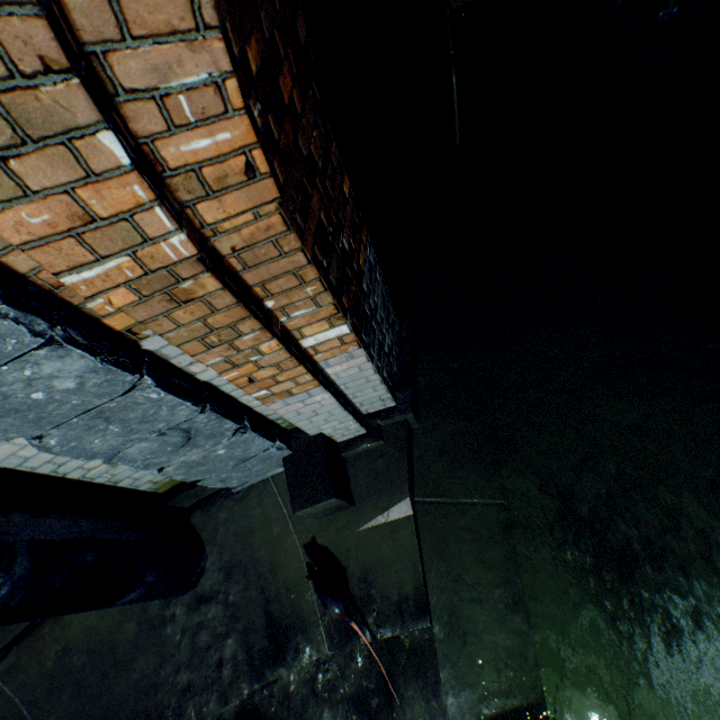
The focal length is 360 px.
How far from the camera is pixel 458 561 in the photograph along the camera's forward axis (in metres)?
2.75

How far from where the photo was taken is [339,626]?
264 centimetres

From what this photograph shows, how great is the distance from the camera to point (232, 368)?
174cm

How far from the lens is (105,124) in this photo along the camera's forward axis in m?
0.81

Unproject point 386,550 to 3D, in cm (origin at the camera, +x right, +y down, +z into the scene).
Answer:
(20, 145, 274)

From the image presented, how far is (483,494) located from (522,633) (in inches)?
36.2

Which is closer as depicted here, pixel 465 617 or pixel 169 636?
pixel 465 617

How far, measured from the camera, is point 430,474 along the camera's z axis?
3064 millimetres

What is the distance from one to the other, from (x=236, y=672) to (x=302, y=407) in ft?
7.06

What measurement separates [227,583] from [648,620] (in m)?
3.06

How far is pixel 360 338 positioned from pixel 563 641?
2543mm

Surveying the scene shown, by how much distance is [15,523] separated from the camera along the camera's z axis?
5.92 ft

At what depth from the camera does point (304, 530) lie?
9.53 feet

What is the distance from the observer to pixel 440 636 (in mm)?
2549

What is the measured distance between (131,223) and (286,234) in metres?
0.51

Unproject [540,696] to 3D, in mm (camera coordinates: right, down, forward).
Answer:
(1165, 2173, 2322)

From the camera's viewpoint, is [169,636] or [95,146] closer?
[95,146]

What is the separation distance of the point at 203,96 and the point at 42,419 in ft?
4.67

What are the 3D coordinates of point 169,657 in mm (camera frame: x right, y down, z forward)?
(-1508, 2354, 2848)

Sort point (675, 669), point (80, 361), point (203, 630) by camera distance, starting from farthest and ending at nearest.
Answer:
1. point (203, 630)
2. point (675, 669)
3. point (80, 361)

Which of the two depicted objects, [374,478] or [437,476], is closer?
[374,478]

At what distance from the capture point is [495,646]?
8.14ft

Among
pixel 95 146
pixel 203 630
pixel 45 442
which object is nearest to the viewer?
pixel 95 146
